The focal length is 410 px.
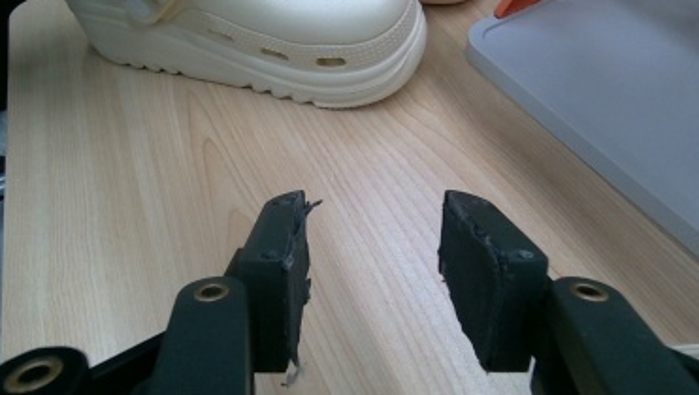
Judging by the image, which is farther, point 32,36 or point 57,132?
point 32,36

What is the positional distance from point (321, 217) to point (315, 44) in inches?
3.73

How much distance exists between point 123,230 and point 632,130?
0.917 ft

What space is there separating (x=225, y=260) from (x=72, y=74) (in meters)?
0.22

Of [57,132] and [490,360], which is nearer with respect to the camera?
[490,360]

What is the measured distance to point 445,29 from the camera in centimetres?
29.1

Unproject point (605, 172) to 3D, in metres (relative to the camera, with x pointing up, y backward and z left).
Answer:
(0.013, -0.211, -0.131)

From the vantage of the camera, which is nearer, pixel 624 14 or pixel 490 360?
pixel 490 360

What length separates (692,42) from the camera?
0.25 meters

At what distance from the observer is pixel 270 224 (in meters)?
0.09

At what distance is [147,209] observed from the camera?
23.0 cm

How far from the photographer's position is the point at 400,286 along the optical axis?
7.54 inches

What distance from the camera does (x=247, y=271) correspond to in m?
0.07

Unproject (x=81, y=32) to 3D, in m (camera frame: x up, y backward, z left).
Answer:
(0.137, -0.335, 0.222)

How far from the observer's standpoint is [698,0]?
0.27m

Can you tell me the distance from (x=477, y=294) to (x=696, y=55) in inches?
10.34

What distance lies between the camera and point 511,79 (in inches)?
9.68

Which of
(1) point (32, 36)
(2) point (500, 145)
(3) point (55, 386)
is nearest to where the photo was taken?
(3) point (55, 386)

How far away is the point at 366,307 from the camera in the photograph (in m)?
0.19

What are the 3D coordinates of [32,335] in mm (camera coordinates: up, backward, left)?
(-68, -195, 155)

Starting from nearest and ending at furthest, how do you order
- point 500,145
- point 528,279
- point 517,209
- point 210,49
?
point 528,279 → point 517,209 → point 500,145 → point 210,49

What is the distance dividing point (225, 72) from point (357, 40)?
9.9 centimetres
